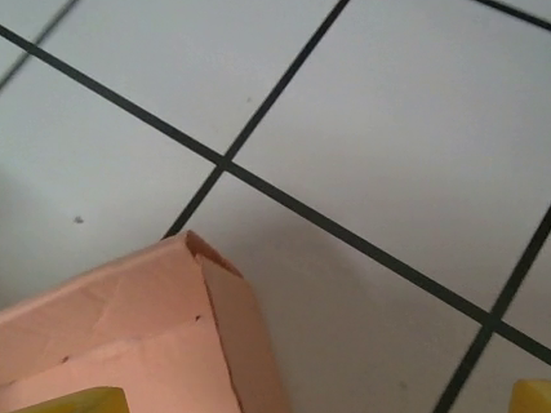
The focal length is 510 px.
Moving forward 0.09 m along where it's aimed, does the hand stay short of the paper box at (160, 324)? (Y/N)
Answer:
N
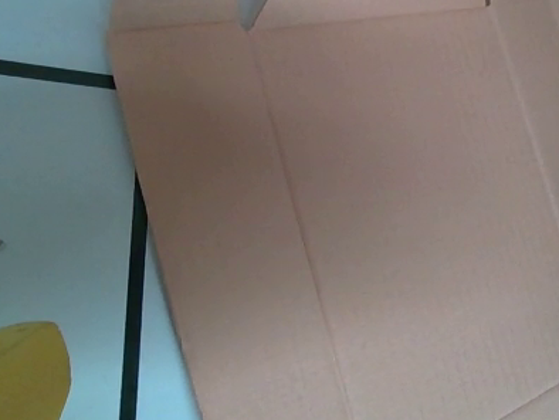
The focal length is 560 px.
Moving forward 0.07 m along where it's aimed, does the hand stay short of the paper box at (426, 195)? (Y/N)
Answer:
Y
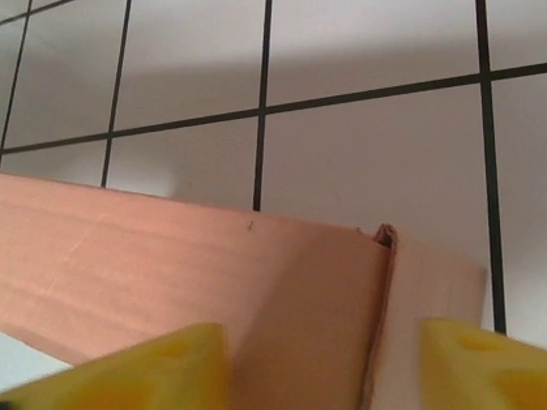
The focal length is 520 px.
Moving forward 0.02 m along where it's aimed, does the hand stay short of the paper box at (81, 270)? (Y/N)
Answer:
Y
